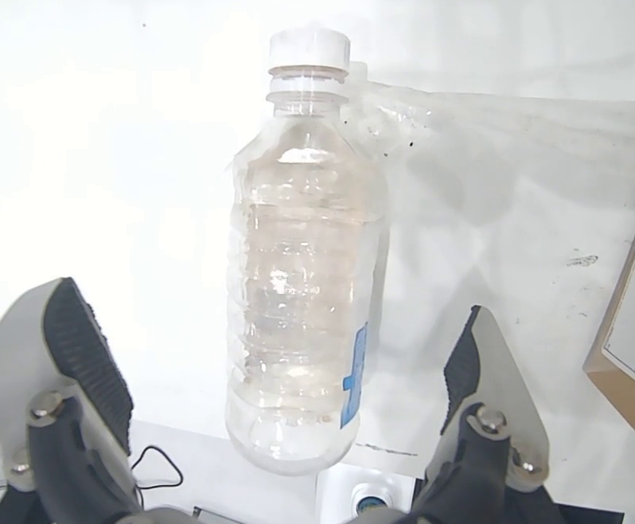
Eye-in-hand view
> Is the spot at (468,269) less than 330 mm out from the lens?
yes
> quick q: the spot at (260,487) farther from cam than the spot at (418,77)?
yes
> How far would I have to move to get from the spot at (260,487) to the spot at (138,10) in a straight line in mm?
1114
